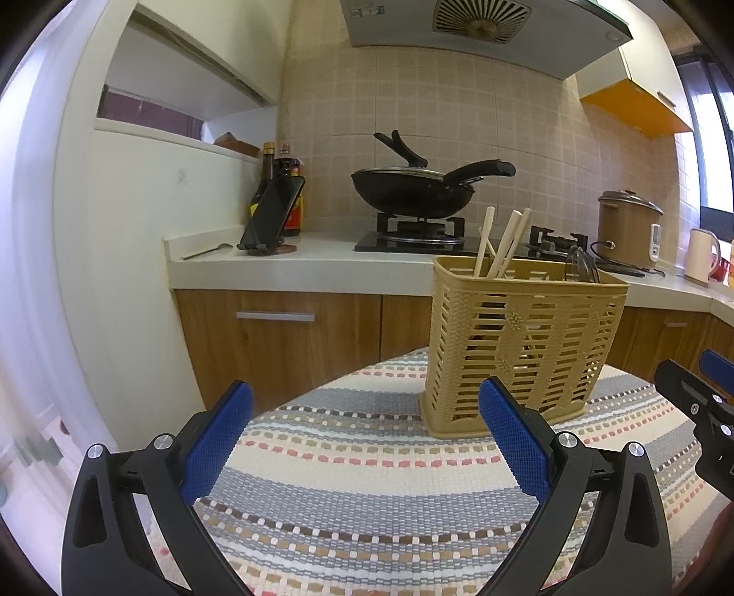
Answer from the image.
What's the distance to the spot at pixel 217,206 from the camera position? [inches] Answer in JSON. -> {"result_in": 23.3}
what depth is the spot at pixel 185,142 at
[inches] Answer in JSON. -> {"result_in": 16.4}
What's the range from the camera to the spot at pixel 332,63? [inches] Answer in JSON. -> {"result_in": 30.1}
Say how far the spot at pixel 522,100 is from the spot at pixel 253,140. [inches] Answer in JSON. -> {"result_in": 40.9}
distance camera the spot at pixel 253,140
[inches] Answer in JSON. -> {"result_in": 33.5}
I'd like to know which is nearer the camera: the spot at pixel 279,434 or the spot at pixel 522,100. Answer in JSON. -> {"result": "spot at pixel 279,434"}
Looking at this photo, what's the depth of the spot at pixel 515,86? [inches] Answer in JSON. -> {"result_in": 28.7}
